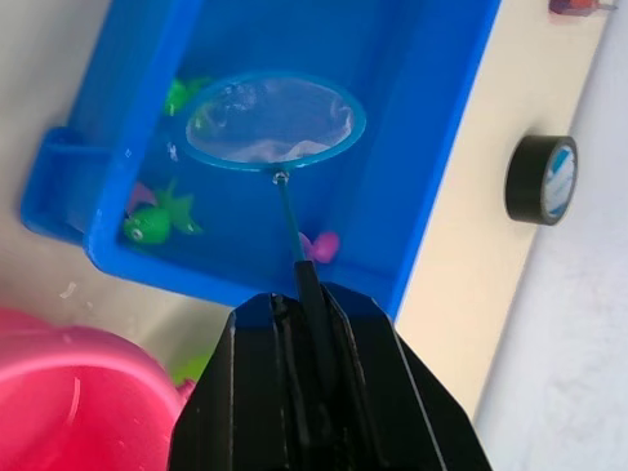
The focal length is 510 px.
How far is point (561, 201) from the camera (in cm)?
51.3
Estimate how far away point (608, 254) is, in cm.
58.3
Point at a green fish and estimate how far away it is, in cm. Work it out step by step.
Pixel: (148, 225)
Endpoints: (147, 207), (147, 243)
Apparent span = 243 − 207 = 36 px
True span ≈ 1.6 cm
Depth = focal length × true span ÷ apparent span = 510 × 1.6 ÷ 36 = 22.7 cm
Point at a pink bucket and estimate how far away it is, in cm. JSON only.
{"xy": [14, 432], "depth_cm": 20.5}
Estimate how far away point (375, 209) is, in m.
0.280
